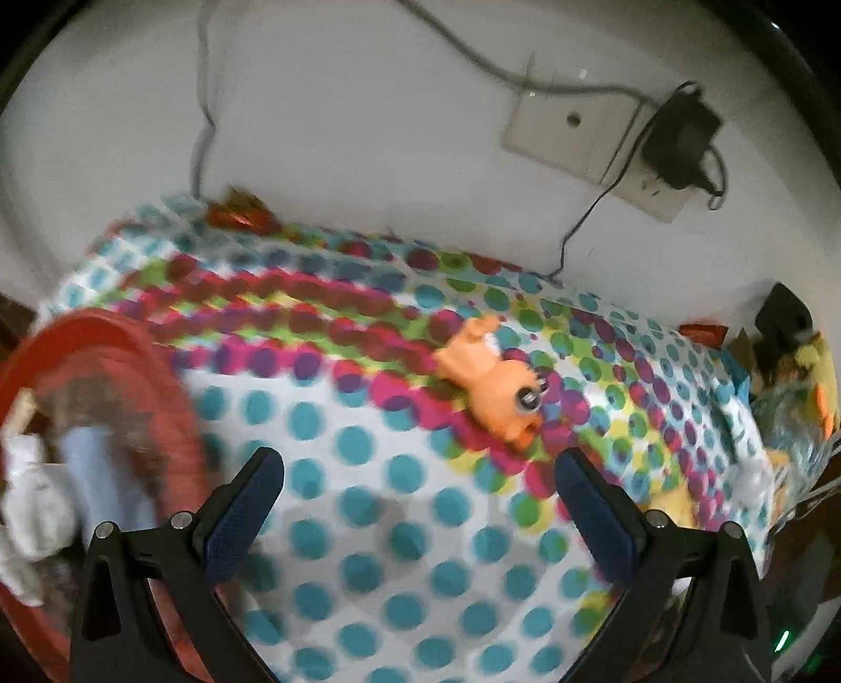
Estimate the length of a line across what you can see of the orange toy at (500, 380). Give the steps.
True size ≈ 4.3 cm
Opposite edges: (469, 407), (523, 362)
Apparent size = √((523 − 469)² + (407 − 362)²) = 70 px
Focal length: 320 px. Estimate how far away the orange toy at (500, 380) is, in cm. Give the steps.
Depth = focal length × true size / apparent size = 320 × 4.3 / 70 = 19.7 cm
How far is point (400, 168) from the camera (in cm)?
23.1
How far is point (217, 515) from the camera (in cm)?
6.4
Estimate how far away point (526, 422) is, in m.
0.181
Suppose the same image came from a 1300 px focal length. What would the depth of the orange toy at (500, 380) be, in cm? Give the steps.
Depth = focal length × true size / apparent size = 1300 × 4.3 / 70 = 79.9 cm
